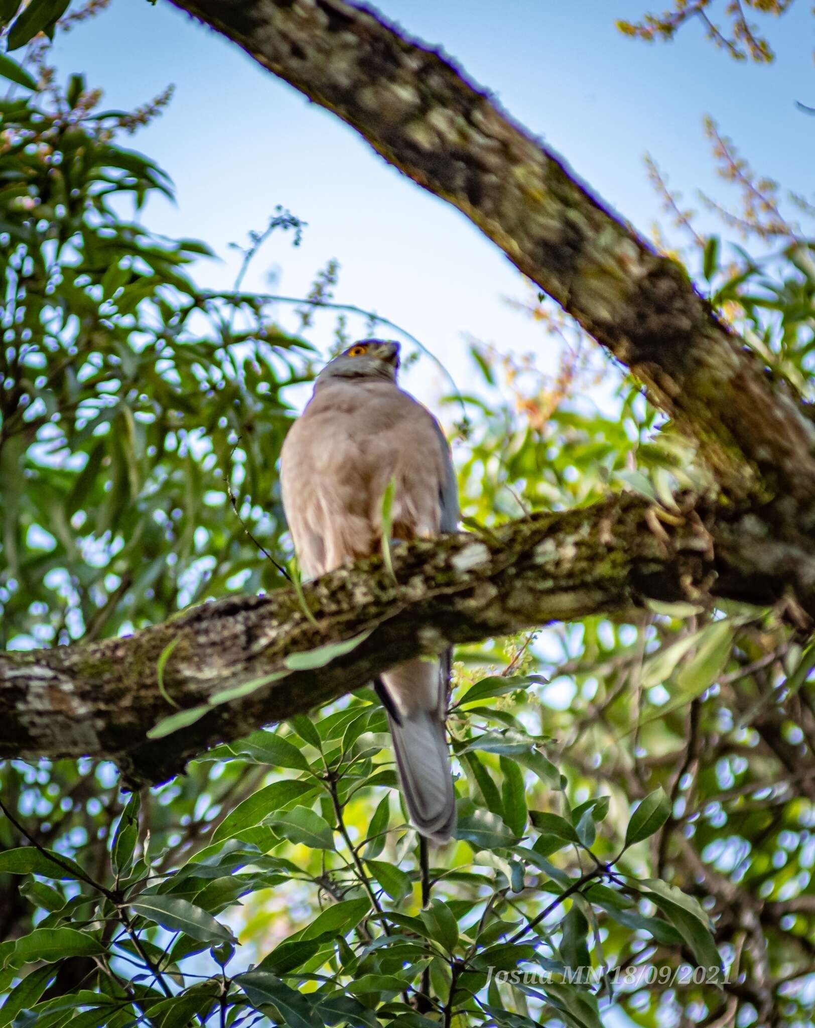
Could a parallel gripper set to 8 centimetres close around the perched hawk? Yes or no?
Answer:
no
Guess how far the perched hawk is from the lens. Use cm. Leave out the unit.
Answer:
107.5
